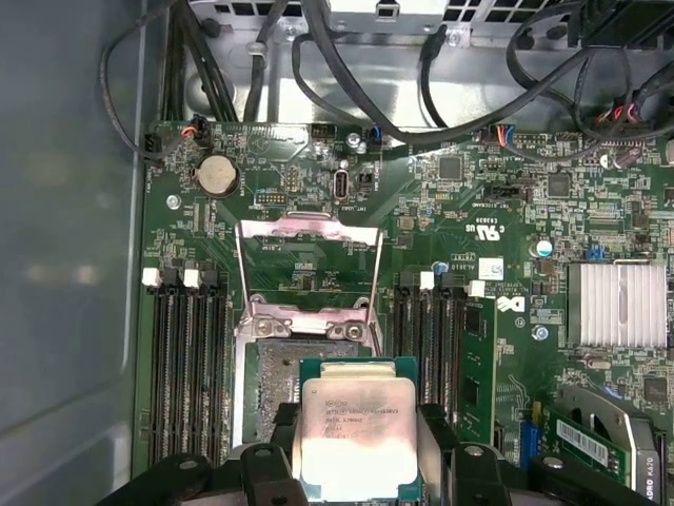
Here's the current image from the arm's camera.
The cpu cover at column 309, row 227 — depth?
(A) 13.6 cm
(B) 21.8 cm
(B) 21.8 cm
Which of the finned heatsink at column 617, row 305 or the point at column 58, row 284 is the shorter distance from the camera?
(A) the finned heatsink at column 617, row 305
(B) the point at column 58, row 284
(B) the point at column 58, row 284
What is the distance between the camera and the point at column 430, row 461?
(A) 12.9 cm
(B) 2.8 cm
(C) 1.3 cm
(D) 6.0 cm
(A) 12.9 cm
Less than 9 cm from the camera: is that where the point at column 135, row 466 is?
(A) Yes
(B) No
(B) No
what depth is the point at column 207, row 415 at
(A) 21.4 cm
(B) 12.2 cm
(A) 21.4 cm
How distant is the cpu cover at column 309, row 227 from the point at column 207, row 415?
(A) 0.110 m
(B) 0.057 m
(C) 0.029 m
(A) 0.110 m
